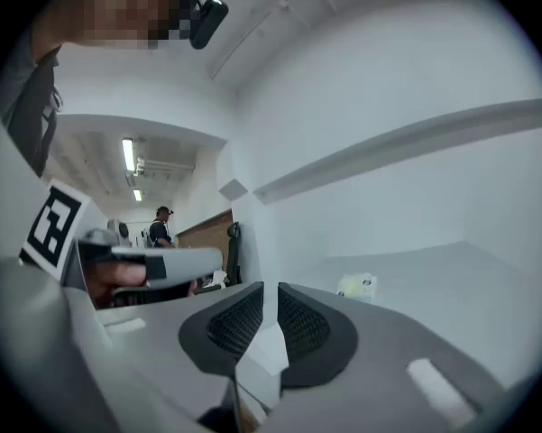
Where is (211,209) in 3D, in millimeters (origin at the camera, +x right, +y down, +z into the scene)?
(-1052, -119, 2294)

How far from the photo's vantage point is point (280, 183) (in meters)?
1.31

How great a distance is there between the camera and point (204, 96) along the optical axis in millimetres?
1234

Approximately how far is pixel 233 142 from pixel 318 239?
1.35 metres

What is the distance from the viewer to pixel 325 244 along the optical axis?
1069 millimetres

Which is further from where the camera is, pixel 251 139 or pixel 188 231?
pixel 188 231

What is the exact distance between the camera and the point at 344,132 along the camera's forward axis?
2.437 feet

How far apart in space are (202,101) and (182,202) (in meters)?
3.46

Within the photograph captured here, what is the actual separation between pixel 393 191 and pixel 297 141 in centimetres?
80.5

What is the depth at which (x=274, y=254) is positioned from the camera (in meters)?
1.47

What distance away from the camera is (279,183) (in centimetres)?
129.9

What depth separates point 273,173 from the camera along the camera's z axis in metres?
1.20

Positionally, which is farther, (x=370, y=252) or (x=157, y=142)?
(x=157, y=142)

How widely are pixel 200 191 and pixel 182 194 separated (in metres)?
1.84

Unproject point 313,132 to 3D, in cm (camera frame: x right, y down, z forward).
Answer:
(31.7, -63.8, 90.1)

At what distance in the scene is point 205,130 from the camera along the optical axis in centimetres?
123.4

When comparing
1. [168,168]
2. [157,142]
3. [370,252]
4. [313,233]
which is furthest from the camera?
[168,168]

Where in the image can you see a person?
(160, 230)
